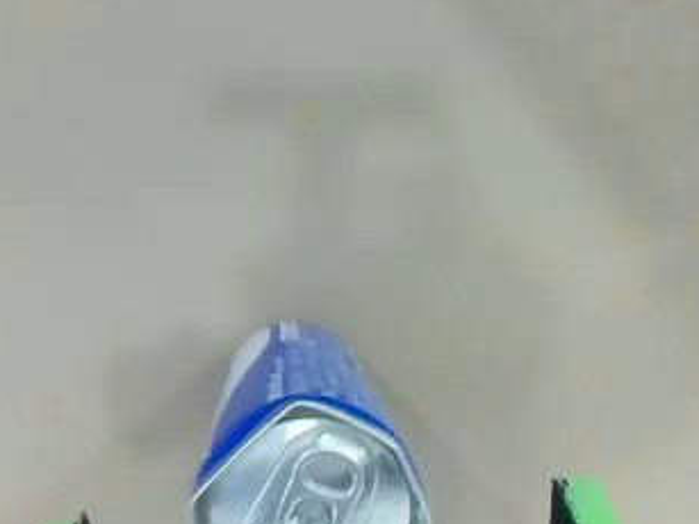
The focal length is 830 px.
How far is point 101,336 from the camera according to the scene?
292 mm

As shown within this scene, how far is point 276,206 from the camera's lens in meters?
0.294

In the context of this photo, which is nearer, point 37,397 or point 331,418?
point 331,418

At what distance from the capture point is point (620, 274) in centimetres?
31.0

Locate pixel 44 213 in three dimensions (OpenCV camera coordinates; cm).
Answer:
(-11.1, -1.8, 28.7)

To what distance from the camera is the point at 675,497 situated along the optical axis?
0.320 meters

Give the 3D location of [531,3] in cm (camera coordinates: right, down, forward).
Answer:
(7.0, -9.7, 29.7)

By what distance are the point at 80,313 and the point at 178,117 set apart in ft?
0.262

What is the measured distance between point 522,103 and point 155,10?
139 millimetres

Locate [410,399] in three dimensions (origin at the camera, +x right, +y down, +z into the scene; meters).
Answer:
(0.023, 0.051, 0.305)

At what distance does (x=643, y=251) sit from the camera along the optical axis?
31.0cm

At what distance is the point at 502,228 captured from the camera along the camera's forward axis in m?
0.303

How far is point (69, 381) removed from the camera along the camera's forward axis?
0.960ft

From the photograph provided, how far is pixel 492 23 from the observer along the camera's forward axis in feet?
0.973

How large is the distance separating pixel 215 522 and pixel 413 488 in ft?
0.138

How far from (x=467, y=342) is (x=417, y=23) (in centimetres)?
11.9

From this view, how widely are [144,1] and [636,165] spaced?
195 mm

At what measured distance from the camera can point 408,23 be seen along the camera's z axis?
0.963ft

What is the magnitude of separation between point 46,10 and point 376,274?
0.156 m

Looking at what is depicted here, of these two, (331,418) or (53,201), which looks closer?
(331,418)
